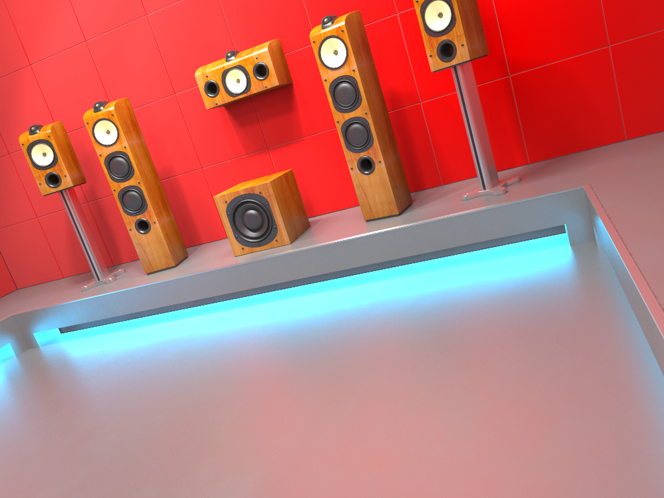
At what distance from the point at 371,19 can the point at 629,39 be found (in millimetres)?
1348

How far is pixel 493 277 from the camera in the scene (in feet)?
8.08

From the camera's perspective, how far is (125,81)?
3.79 metres

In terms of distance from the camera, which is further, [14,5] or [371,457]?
[14,5]

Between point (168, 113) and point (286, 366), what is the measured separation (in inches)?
87.7

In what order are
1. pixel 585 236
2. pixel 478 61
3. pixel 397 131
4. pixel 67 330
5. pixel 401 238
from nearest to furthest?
pixel 585 236, pixel 401 238, pixel 478 61, pixel 397 131, pixel 67 330

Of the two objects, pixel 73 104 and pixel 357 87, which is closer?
pixel 357 87

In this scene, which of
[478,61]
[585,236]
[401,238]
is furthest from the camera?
[478,61]

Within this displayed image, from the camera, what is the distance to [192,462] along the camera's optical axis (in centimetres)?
176

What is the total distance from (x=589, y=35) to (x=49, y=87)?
11.2 feet

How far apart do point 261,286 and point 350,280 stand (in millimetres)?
569

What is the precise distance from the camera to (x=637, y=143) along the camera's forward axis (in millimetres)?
2916

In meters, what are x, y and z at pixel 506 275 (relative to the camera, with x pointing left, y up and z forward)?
(-0.74, -0.11, 2.44)

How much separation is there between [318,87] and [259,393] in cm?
203

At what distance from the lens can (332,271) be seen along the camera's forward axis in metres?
2.92

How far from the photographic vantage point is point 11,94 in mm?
4073

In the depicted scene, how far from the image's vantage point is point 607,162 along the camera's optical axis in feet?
8.95

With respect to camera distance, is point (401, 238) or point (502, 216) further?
point (401, 238)

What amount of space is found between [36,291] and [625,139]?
4037mm

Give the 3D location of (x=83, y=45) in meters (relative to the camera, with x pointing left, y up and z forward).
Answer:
(1.63, 1.34, 3.79)

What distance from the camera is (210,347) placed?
2.69m

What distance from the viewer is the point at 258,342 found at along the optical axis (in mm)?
2577

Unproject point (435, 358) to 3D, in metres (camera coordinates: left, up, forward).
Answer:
(-0.35, -0.37, 1.92)
